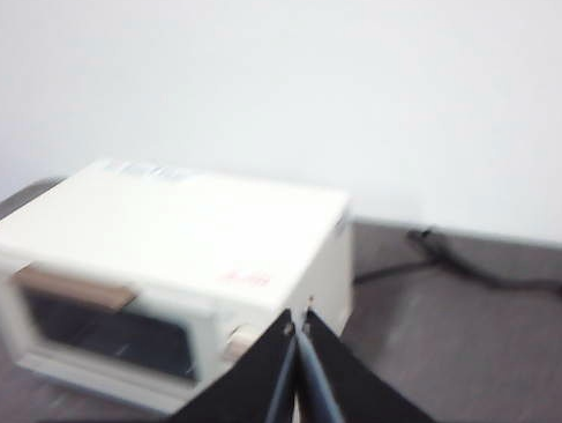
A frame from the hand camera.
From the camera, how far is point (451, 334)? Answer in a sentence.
Measured from the camera, point (451, 334) is 66.3 centimetres away.
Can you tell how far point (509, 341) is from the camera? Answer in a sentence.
From where the picture was taken, point (509, 341) is about 64.4 centimetres away.
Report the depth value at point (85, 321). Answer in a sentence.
The range from the camera to point (85, 321) is 55.7 centimetres.
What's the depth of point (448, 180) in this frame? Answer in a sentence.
From the lens, point (448, 180) is about 83.2 centimetres away.
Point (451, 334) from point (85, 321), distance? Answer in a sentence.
Point (451, 334) and point (85, 321) are 44.1 centimetres apart.
